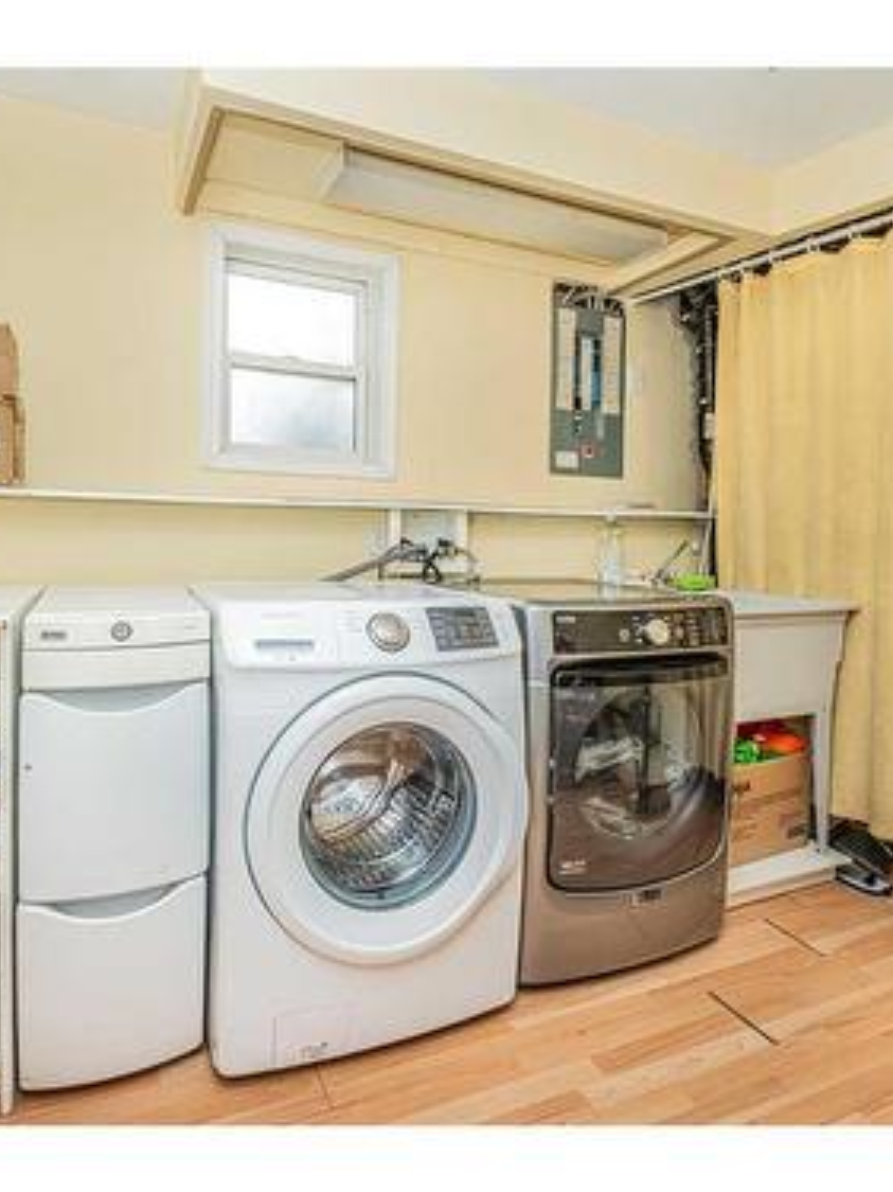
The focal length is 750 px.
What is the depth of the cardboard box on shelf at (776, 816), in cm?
229.5
